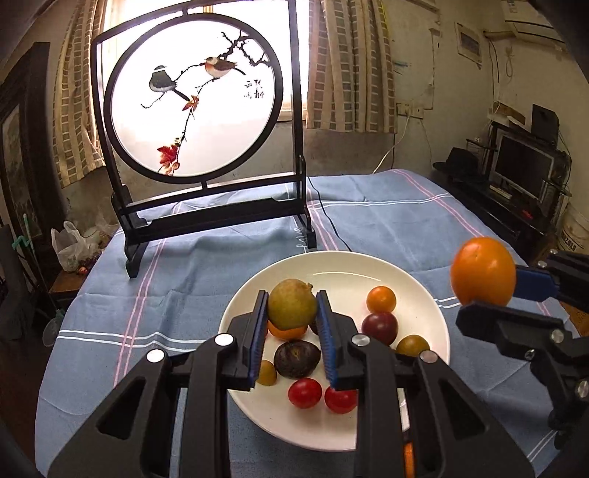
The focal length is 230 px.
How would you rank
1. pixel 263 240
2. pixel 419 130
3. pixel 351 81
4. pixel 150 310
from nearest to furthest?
pixel 150 310
pixel 263 240
pixel 351 81
pixel 419 130

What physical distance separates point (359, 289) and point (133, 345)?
0.317m

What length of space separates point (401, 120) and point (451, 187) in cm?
46.5

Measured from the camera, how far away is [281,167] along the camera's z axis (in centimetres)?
106.4

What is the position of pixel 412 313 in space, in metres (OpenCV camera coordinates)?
(0.152, 0.089, 0.246)

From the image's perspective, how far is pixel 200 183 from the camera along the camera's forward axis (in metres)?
0.371

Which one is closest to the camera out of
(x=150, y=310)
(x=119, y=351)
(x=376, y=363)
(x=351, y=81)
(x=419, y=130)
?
(x=376, y=363)

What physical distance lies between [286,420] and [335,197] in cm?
47.3

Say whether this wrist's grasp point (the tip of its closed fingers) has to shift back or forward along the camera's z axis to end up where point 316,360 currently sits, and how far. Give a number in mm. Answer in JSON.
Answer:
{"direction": "forward", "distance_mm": 66}

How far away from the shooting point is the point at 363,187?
582mm

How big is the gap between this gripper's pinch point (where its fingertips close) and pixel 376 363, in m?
0.073

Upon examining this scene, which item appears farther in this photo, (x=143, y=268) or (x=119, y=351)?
(x=143, y=268)

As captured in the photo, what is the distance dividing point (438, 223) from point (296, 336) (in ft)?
1.323

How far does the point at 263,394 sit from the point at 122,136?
0.406 metres

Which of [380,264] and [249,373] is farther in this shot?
[380,264]

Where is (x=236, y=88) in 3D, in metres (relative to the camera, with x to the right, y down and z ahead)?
(-0.086, -0.241, 0.287)

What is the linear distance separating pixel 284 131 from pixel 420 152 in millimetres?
780

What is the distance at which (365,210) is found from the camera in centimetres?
48.4

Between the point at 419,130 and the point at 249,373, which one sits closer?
the point at 249,373

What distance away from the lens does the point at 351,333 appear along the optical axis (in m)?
0.085

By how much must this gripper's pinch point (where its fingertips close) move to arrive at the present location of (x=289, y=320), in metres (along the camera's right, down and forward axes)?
(0.000, 0.002, -0.028)

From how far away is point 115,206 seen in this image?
1.014 ft

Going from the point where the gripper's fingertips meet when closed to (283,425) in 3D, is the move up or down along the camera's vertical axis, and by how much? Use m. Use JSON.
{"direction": "down", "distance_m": 0.124}

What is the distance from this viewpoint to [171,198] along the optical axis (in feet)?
1.154

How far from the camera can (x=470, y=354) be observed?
0.615 feet

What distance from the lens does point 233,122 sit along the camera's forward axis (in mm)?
318

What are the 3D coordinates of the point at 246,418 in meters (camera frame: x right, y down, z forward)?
(-0.043, 0.171, 0.167)
